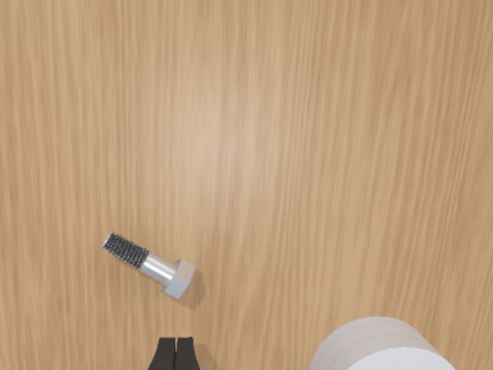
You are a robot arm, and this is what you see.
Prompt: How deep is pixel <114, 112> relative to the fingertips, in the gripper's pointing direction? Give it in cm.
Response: 1.4 centimeters

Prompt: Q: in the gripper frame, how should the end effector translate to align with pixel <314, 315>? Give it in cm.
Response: right: 6.3 centimeters and up: 0.8 centimeters

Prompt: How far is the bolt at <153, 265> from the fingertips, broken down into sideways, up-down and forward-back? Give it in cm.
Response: left: 0.9 centimeters, up: 3.9 centimeters and forward: 0.0 centimeters

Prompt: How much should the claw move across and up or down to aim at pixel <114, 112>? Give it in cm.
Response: left: 2.4 centimeters and up: 9.9 centimeters

